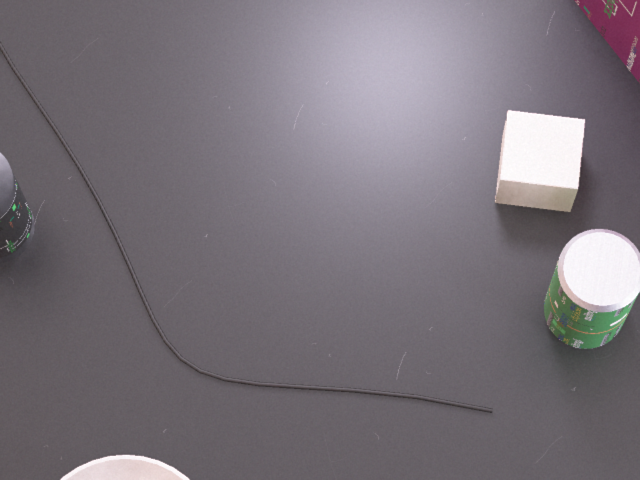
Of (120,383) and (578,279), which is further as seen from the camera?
(120,383)

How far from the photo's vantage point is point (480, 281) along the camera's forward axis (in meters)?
1.69

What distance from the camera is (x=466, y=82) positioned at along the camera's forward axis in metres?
1.74

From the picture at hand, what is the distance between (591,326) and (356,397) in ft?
0.66

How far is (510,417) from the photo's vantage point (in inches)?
65.09

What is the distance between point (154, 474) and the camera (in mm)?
1615

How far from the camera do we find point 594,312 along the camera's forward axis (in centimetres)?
155.9

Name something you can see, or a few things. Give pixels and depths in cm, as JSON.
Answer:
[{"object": "can", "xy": [592, 288], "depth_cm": 155.8}]

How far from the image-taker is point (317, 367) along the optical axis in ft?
5.47

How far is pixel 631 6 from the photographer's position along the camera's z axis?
1650 millimetres

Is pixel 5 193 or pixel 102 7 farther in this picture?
pixel 102 7

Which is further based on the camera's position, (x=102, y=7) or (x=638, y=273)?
(x=102, y=7)

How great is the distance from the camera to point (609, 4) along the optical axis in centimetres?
169.1

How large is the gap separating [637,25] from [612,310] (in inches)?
9.96

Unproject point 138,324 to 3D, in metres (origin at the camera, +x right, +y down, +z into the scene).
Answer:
(-0.148, 0.069, 1.680)

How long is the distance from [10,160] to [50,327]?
0.15 meters

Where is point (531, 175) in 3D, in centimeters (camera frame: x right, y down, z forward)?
(17.0, -5.2, 164.9)

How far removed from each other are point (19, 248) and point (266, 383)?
232 mm
